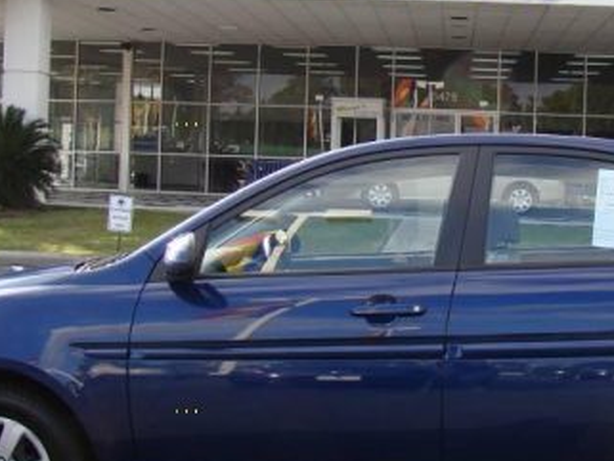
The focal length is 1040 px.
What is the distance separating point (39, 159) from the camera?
2010 centimetres

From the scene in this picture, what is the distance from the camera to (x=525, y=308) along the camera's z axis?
3.74 meters

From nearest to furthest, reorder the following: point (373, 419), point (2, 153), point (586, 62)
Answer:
1. point (373, 419)
2. point (2, 153)
3. point (586, 62)

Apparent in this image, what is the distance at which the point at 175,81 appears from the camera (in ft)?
89.6

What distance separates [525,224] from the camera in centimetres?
394

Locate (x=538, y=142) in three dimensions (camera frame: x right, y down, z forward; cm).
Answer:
(92, -35, 406)

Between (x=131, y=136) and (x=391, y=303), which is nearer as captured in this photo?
(x=391, y=303)

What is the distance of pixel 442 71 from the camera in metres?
25.9

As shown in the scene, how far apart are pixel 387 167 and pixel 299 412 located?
3.32ft

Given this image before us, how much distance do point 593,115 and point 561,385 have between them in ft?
74.9

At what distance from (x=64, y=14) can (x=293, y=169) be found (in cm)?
2002

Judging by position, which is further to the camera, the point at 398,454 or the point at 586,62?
the point at 586,62

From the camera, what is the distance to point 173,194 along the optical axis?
87.6ft

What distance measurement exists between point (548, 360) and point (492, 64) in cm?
2281

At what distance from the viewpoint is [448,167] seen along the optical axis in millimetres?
4050

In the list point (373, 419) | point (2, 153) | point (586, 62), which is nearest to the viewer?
point (373, 419)

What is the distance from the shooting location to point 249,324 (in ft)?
12.7

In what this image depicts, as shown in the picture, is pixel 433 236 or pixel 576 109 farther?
pixel 576 109

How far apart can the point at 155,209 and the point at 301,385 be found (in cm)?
1928

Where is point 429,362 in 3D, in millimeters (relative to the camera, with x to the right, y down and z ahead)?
(441, 475, 3733)

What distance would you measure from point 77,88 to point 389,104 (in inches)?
332

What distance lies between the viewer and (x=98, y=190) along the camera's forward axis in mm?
27279

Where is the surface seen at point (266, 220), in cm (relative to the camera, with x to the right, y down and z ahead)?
(-16, -4, 412)
